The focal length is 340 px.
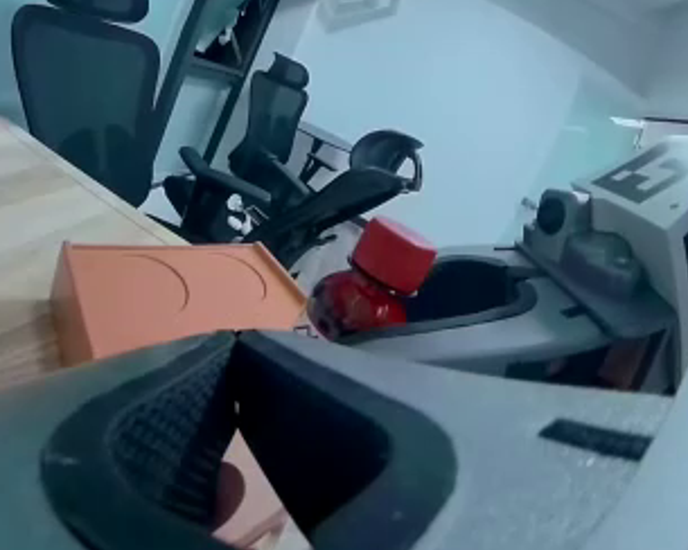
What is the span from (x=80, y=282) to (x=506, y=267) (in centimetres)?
28.6

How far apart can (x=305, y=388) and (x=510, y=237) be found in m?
3.775

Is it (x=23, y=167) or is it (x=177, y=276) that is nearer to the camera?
(x=177, y=276)

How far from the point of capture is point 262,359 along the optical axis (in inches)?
4.04

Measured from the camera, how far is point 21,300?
240 mm

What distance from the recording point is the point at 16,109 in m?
0.628

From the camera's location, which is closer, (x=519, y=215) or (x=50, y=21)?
(x=50, y=21)

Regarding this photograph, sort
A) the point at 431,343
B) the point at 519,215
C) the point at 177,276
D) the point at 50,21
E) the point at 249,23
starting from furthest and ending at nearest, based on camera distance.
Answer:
the point at 519,215
the point at 249,23
the point at 50,21
the point at 177,276
the point at 431,343

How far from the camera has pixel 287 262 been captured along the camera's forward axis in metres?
1.216

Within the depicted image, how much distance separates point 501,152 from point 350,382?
11.688 feet

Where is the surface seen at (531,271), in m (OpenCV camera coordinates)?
(0.092, 0.002, 0.173)

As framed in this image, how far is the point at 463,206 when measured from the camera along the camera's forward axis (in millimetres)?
3312

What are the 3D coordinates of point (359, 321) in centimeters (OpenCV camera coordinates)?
(0.6, 1.8, 13.9)

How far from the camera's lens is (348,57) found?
2688mm

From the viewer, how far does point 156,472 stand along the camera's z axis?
6.9 centimetres

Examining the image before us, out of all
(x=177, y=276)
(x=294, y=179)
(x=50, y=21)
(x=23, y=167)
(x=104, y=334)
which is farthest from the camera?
(x=294, y=179)

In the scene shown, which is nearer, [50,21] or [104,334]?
[104,334]

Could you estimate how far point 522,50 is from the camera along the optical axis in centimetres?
274.9

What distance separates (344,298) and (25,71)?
2.345ft

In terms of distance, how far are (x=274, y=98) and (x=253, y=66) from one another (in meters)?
0.364

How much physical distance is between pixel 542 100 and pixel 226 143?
293.9 cm

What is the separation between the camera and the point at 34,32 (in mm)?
350

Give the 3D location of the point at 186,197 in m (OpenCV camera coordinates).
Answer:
(-0.561, -0.264, 1.120)
